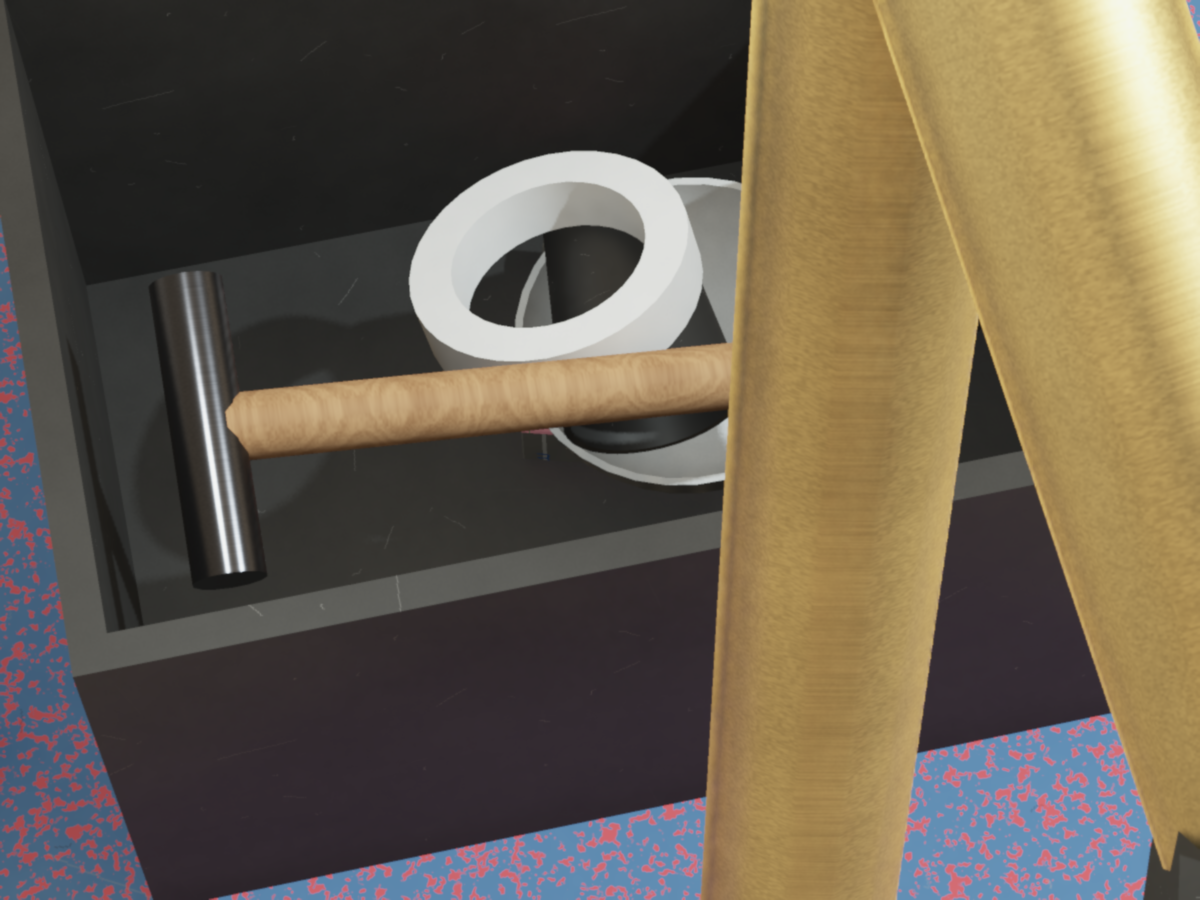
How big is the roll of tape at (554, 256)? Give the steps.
True size ≈ 11.1 cm
Edges: (411, 271), (695, 242)
Size in pixels = sqrt((695 - 411)^2 + (271 - 242)^2) = 285 px
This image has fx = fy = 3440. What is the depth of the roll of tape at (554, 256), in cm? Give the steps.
Distance = focal length * true size / size in pixels = 3440 * 11.1 / 285 = 134.0 cm
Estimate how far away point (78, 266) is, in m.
1.444
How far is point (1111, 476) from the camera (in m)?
0.704
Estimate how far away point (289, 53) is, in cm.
136.1
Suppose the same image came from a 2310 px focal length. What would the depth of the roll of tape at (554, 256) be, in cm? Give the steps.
Distance = focal length * true size / size in pixels = 2310 * 11.1 / 285 = 90.0 cm
